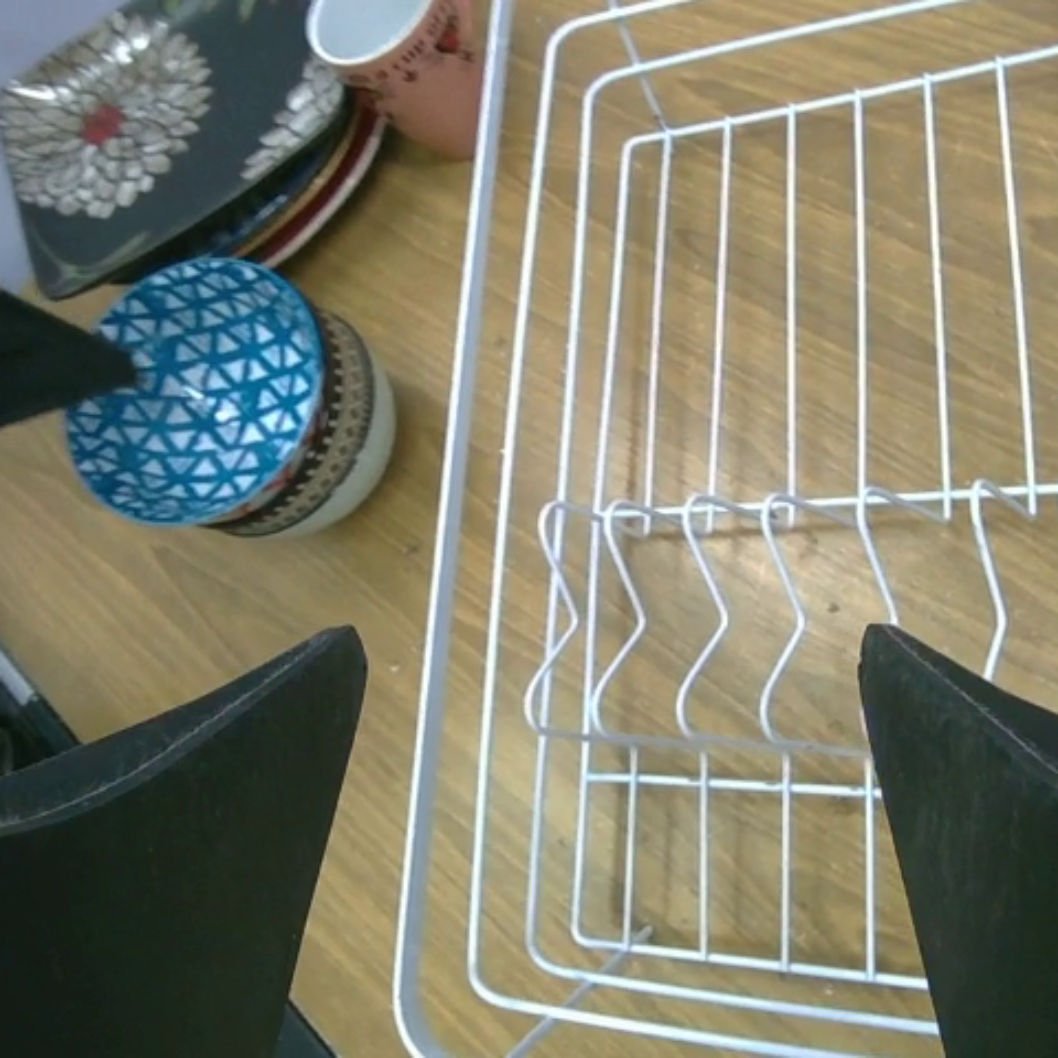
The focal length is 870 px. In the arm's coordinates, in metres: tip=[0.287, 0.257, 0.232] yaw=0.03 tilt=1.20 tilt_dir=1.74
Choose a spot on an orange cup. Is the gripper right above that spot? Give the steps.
Orange cup: at (400, 49)
Going straight down, the gripper lands at: (805, 736)
Gap right in the picture ~ -0.149 m
Gap up in the picture ~ 0.302 m
Picture right, in the arm's axes = (cos(yaw), sin(yaw)) = (cos(0.03), sin(0.03)) = (1.000, 0.030)
Picture up, in the arm's axes = (-sin(yaw), cos(yaw)) = (-0.030, 1.000)
Move = gap right * picture right + gap up * picture up = -0.149 * (1.000, 0.030) + 0.302 * (-0.030, 1.000) = (-0.158, 0.298) m
Target = tip + move = (0.287, 0.257) + (-0.158, 0.298) = (0.129, 0.555) m
Distance to move = sqrt((-0.158)**2 + 0.298**2) = 0.337 m
Lined up (within 0.02 m)? 0.337 >= 0.02, so no
